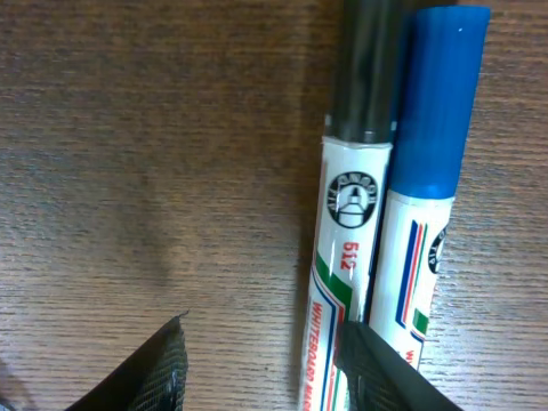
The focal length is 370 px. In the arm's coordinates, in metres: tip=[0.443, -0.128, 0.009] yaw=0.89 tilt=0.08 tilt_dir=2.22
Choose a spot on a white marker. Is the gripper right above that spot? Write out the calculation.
White marker: at (449, 27)
Where the gripper would land: (265, 299)
Gap right in the image ~ 0.035 m
Gap up in the image ~ 0.073 m
Image right, in the arm's axes = (cos(yaw), sin(yaw)) = (cos(0.89), sin(0.89)) = (0.629, 0.777)
Image up, in the arm's axes = (-sin(yaw), cos(yaw)) = (-0.777, 0.629)
Move = gap right * image right + gap up * image up = 0.035 * (0.629, 0.777) + 0.073 * (-0.777, 0.629) = (-0.035, 0.073) m
Target = tip + move = (0.443, -0.128) + (-0.035, 0.073) = (0.408, -0.055) m
Length of the move = sqrt((-0.035)**2 + 0.073**2) = 0.081 m
Lined up (within 0.02 m)? 0.081 >= 0.02, so no
